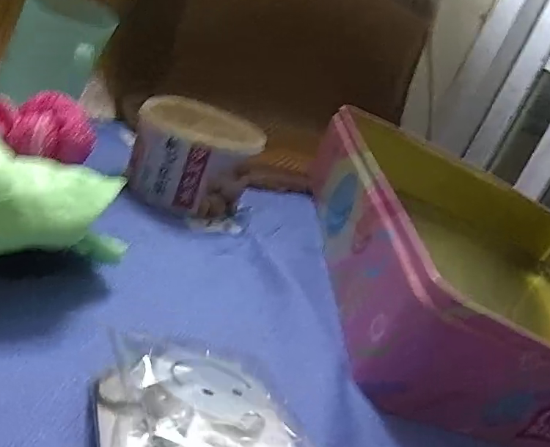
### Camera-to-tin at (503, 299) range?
0.460 metres

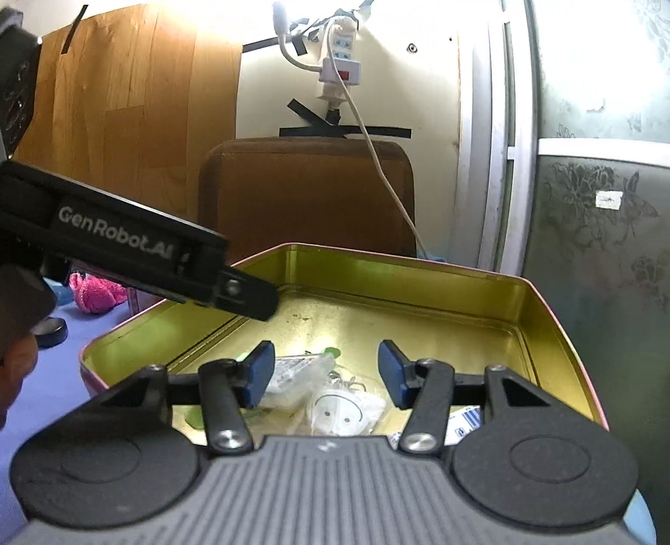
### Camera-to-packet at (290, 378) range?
0.186 metres

